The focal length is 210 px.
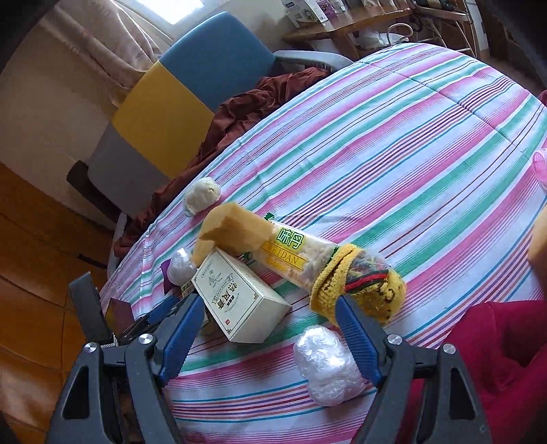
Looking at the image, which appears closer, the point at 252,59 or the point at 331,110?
the point at 331,110

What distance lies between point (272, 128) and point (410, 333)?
38.0 cm

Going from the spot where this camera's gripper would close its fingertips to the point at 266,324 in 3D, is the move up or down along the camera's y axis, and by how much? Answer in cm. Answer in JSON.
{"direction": "down", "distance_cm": 4.3}

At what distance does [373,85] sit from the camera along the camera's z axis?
25.9 centimetres

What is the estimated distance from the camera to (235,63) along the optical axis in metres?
0.640

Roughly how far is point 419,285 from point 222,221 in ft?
0.610

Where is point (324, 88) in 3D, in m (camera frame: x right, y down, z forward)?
(0.109, -0.294, 0.327)

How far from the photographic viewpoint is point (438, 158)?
0.163 metres

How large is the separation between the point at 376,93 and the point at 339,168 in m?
0.176

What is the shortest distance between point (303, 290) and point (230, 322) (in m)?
0.078

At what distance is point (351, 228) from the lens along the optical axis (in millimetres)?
199

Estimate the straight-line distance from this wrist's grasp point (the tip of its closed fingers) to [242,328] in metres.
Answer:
0.060

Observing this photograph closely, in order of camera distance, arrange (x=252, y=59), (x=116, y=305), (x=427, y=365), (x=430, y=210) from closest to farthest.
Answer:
(x=427, y=365) → (x=430, y=210) → (x=116, y=305) → (x=252, y=59)

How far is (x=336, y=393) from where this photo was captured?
0.116 metres

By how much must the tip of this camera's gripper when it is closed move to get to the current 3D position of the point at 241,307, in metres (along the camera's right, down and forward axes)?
(-0.024, 0.022, 0.042)

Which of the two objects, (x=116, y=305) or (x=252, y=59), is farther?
(x=252, y=59)

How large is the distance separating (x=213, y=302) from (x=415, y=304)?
0.600ft

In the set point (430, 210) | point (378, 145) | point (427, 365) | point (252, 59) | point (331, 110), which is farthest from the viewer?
point (252, 59)

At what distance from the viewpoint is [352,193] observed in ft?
0.704

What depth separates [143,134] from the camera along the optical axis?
760mm

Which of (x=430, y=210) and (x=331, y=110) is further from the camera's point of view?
(x=331, y=110)

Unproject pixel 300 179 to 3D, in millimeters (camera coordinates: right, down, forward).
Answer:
(42, -77, 267)

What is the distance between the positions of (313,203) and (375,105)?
0.195 metres

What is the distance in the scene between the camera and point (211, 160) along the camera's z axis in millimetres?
454

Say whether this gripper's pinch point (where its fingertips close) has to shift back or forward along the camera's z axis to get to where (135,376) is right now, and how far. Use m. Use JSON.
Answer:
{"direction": "back", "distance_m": 0.080}

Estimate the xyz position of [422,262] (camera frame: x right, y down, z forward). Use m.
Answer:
(0.130, 0.020, 0.143)

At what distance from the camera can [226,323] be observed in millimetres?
174
